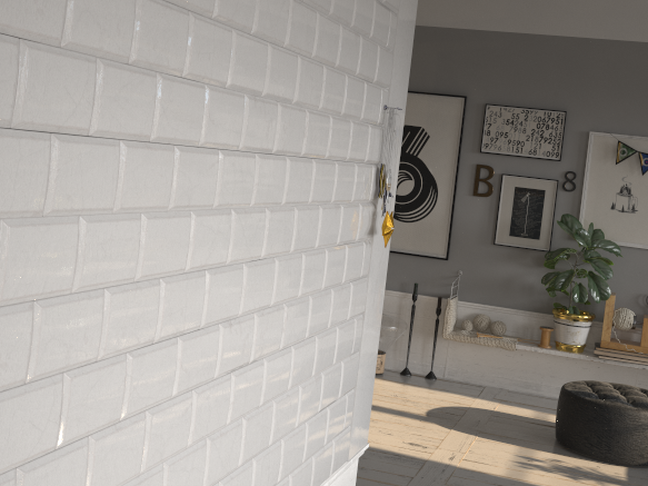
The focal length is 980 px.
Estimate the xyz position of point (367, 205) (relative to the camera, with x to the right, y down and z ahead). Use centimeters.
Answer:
(13, -12, 303)

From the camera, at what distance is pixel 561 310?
7045 millimetres

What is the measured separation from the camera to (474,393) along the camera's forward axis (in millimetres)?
7047

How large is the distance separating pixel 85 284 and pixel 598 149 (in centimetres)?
598

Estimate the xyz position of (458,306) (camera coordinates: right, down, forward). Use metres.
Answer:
(1.01, 0.47, 7.38)

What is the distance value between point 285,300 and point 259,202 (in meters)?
0.35

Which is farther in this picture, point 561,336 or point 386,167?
point 561,336

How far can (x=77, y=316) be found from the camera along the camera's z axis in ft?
5.00

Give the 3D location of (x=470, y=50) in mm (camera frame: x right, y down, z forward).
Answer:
(1098, -1439, 7255)

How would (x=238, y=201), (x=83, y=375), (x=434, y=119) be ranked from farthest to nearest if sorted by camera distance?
(x=434, y=119), (x=238, y=201), (x=83, y=375)

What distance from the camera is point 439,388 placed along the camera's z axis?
7.07 metres

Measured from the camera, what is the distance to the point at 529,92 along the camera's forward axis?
23.4ft

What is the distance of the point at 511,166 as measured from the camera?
7204 millimetres

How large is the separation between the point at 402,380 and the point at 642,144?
7.94 feet

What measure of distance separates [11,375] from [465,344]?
244 inches

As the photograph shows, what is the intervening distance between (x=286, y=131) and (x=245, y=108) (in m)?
0.24

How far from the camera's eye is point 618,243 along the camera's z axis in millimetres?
6974

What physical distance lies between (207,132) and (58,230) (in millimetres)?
494

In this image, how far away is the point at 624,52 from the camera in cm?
691

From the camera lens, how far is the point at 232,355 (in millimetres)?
2142

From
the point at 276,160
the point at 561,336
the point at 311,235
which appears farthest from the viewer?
the point at 561,336

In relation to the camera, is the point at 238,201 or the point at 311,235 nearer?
the point at 238,201
